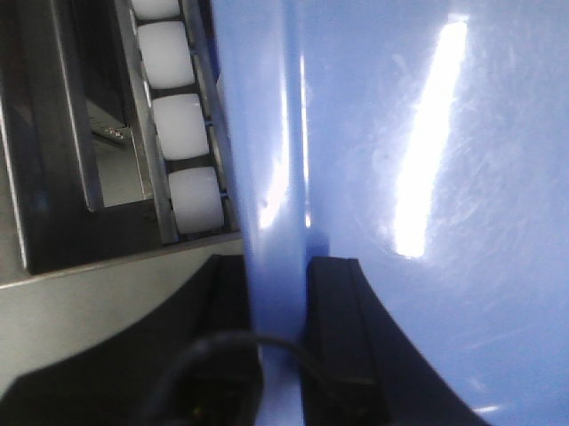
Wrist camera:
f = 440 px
- nearer to lens (pixel (86, 213) / the tray at pixel (426, 133)): The tray at pixel (426, 133)
- real distance pixel (57, 18) to the tray at pixel (426, 133): 21.1 centimeters
- straight-line distance pixel (157, 143) to pixel (382, 228): 13.9 centimeters
- pixel (476, 306) depth from viewpoint: 15.4 centimeters
- farther item, pixel (154, 147) vs pixel (382, 228): Pixel (154, 147)
- farther item, pixel (229, 293) vs pixel (57, 18): Pixel (57, 18)
- pixel (154, 147) → pixel (229, 293) length: 15.6 centimeters
- depth to pixel (157, 143): 23.3 centimeters
